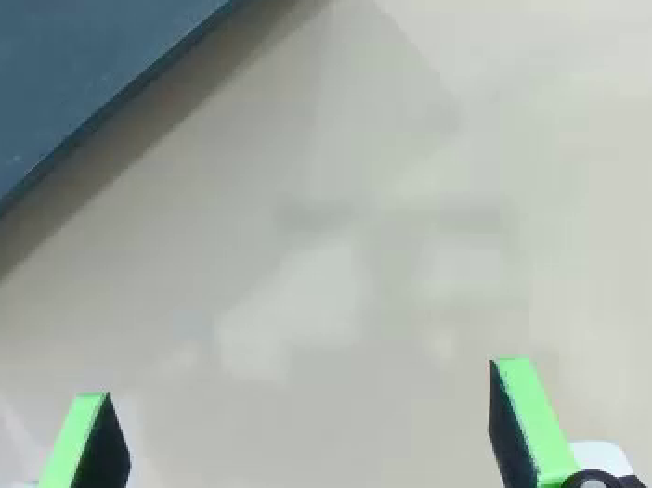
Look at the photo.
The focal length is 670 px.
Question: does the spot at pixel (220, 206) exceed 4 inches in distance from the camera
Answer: Yes

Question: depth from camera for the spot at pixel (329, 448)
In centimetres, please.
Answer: 24.4 centimetres

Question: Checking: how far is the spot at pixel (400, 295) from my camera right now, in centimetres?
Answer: 24.3 centimetres

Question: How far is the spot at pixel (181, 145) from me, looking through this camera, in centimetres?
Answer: 25.4 centimetres

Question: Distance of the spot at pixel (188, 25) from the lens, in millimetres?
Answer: 192 millimetres

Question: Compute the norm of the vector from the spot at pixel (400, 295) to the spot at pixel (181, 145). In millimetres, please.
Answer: 101 millimetres

